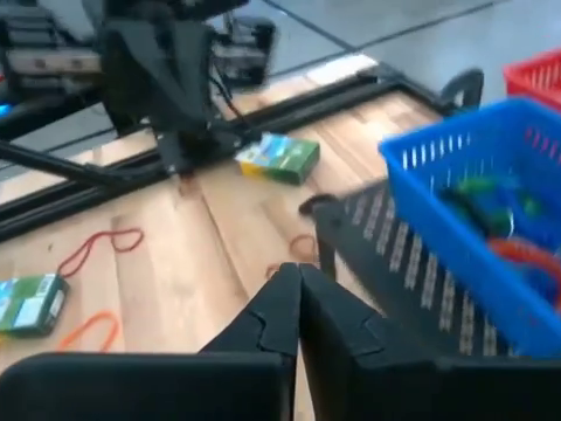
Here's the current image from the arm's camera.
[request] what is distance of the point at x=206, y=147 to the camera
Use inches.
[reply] 23.5in
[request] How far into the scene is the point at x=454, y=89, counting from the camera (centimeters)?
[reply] 59.1cm
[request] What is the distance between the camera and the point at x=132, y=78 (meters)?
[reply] 0.233m
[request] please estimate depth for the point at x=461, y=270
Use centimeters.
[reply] 21.5cm
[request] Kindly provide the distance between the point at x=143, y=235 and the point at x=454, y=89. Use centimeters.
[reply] 51.2cm
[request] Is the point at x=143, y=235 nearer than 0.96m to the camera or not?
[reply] Yes
